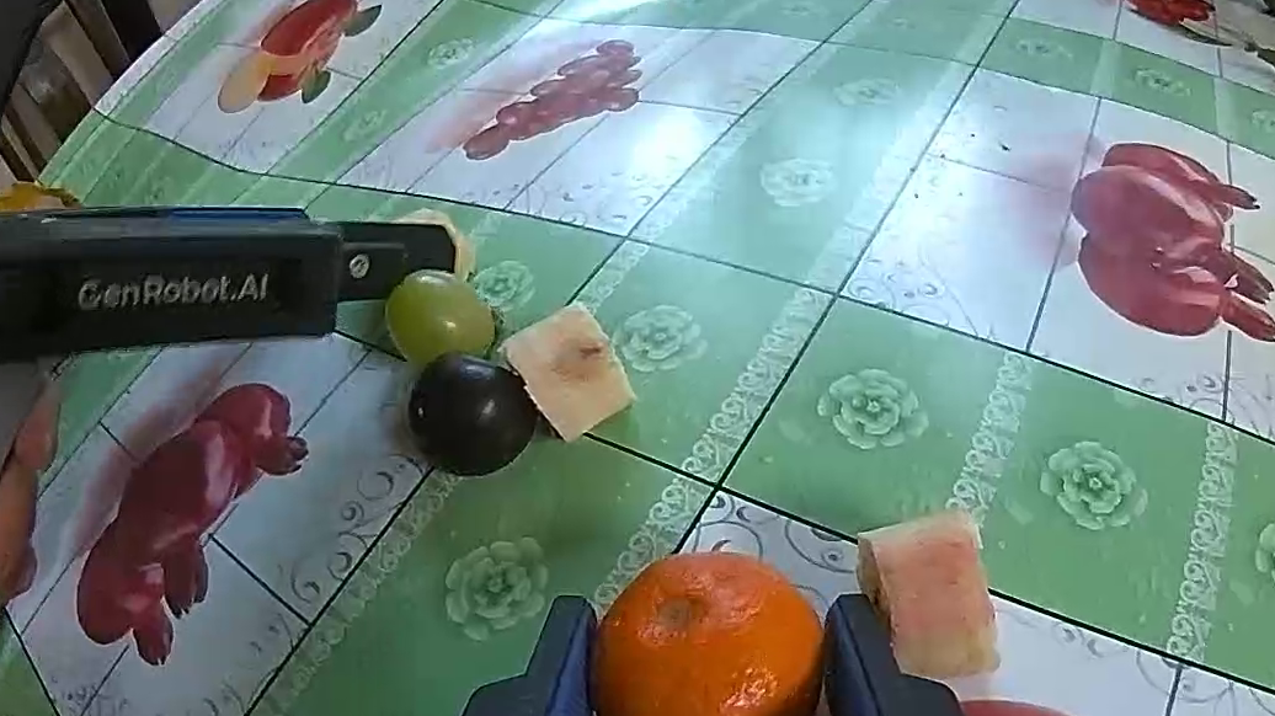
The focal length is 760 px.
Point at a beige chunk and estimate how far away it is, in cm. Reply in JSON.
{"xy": [565, 357], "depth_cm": 14.8}
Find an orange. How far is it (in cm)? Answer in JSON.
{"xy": [708, 651], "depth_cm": 9.9}
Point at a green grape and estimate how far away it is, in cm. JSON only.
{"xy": [435, 318], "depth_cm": 17.3}
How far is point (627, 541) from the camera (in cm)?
14.8
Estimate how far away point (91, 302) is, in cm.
9.0
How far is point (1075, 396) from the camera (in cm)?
15.2
